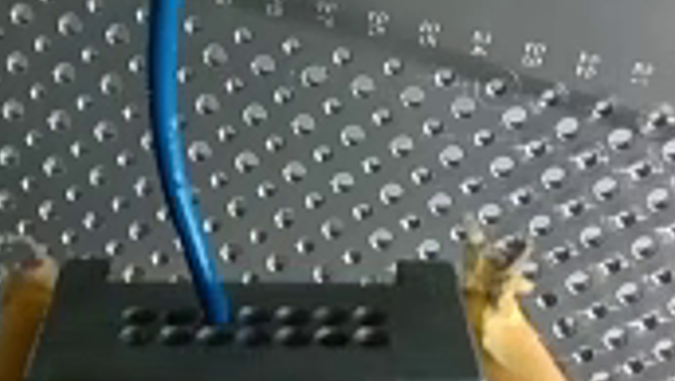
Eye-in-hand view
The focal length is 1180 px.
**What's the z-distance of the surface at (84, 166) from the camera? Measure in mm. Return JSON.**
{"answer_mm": 512}

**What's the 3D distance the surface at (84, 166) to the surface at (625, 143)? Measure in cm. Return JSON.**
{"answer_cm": 22.7}

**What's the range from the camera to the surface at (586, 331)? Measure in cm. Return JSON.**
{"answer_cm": 50.4}

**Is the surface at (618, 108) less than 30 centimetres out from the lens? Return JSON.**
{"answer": false}

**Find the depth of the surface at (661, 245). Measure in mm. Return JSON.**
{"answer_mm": 490}

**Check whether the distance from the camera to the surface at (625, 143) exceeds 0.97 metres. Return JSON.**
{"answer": false}

